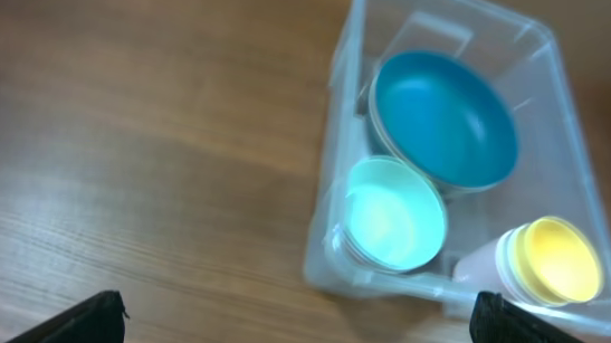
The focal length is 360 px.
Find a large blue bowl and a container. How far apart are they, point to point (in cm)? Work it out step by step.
Large blue bowl: pixel (441, 122), depth ≈ 49.2 cm
Container: pixel (412, 13), depth ≈ 47.4 cm
Difference across the image ≈ 14.7 cm
Depth difference = 49.2 − 47.4 = 1.8 cm
Total distance = √(difference across the image² + depth difference²) = √(14.7² + 1.8²) = 14.8 cm
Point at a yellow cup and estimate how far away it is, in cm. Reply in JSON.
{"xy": [556, 259], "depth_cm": 32.1}
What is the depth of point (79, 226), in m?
0.342
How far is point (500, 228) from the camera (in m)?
0.456
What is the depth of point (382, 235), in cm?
40.2
